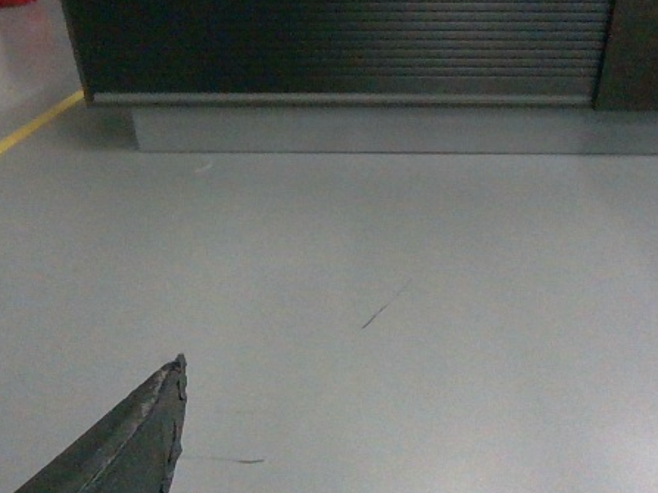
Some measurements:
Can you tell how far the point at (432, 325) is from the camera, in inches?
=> Roughly 39.8 inches.
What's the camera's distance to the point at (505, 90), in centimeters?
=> Roughly 147.9 centimeters from the viewpoint.
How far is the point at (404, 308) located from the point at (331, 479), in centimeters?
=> Roughly 37.2 centimeters.
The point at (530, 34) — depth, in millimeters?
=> I'd estimate 1405 millimeters.
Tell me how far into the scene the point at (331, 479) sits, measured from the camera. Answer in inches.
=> Looks like 30.0 inches.
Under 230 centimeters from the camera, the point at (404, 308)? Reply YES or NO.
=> YES
